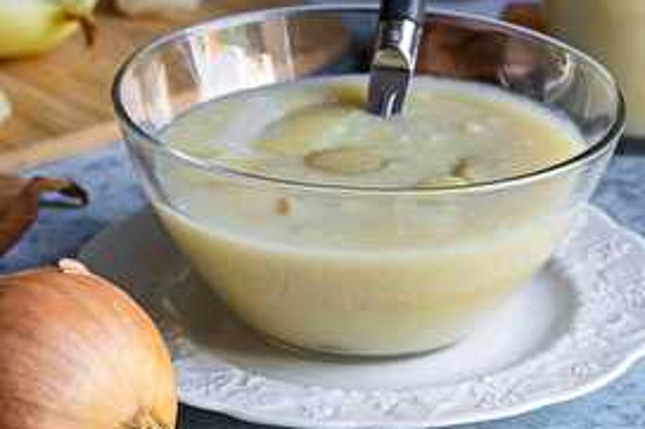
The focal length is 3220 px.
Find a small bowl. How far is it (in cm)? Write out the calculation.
Position in the image: (361, 231)
Edge pixels: (138, 169), (589, 197)
Apparent size = √((589 − 138)² + (197 − 169)²) = 452 px
Actual size ≈ 12.3 cm
Distance = focal length × actual size ÷ apparent size = 3220 × 12.3 ÷ 452 = 87.6 cm
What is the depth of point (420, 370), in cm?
88.0
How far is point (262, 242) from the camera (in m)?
0.861
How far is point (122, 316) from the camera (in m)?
0.815
